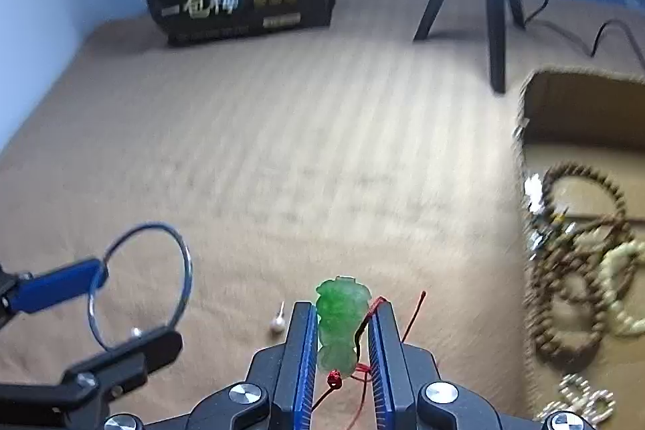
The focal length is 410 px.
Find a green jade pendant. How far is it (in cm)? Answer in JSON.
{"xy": [341, 319], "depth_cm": 12.2}
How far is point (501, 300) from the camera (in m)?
0.23
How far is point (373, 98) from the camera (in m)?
0.37
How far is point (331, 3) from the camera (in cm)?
47.5
